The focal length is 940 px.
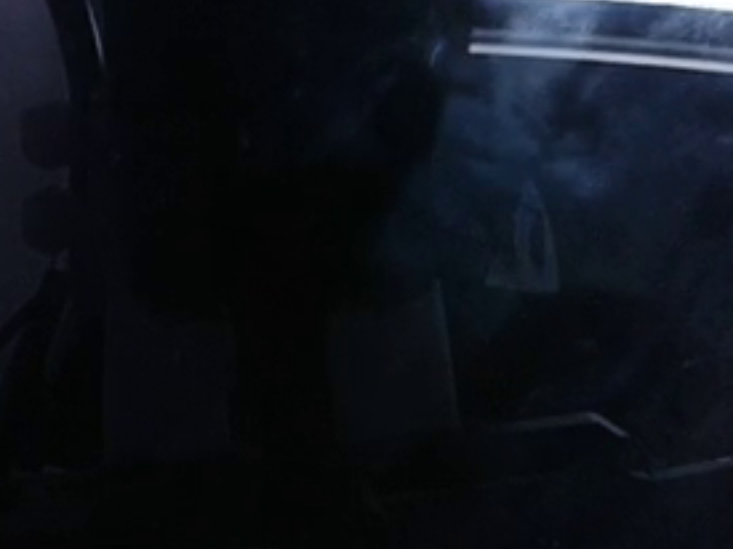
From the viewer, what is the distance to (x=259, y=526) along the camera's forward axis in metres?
0.05

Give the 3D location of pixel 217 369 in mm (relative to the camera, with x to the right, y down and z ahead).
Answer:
(-8, 5, 50)

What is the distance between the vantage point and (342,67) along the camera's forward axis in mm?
47

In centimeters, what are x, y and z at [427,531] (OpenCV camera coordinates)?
(0.4, 1.5, 5.3)

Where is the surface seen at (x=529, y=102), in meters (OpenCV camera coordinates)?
(0.008, -0.009, 0.048)

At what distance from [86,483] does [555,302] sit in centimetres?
2.8

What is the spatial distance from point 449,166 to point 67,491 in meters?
0.03

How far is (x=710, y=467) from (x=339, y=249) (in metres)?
0.03

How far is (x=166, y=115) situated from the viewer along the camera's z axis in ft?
0.16

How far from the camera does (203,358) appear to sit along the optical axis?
0.165 feet

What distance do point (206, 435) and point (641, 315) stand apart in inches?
0.98

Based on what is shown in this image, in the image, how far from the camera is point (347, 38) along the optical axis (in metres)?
0.05

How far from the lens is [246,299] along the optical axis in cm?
5.0

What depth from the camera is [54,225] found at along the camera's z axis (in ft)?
0.16

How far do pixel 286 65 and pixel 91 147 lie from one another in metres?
0.01

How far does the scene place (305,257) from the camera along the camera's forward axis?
49 mm

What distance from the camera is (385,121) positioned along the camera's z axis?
0.158 ft
